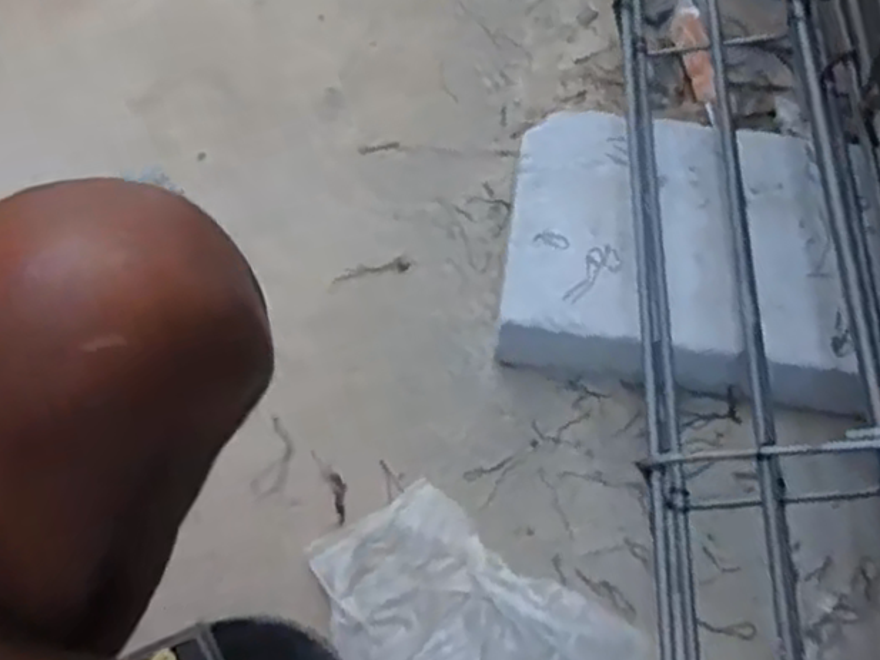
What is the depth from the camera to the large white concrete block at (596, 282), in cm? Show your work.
Opposite edges: (498, 305), (845, 307)
Actual span across the view: about 26.3 cm
Apparent span = sqrt((845 - 498)^2 + (307 - 305)^2) = 347 px
Focal length: about 950 px
Depth = focal length * actual span / apparent span = 950 * 26.3 / 347 = 72.0 cm
